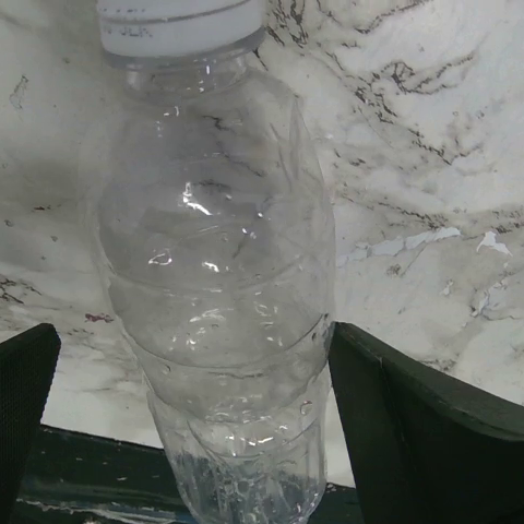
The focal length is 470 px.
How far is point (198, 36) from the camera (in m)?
0.12
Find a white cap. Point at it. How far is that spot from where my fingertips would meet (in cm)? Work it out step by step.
Where the fingertips would meet: at (188, 327), depth ≈ 14.9 cm
White cap: at (151, 27), depth ≈ 11.7 cm
Ahead = object depth - fingertip depth = 11.7 - 14.9 = -3.2 cm
Right of the fingertips ≈ -0.8 cm
Down from the fingertips ≈ -7.8 cm
Straight-line distance = √(ahead² + right² + down²) = √((-3.2)² + (-0.8)² + (-7.8)²) = 8.5 cm
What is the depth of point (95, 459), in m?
0.25
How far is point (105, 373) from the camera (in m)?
0.20
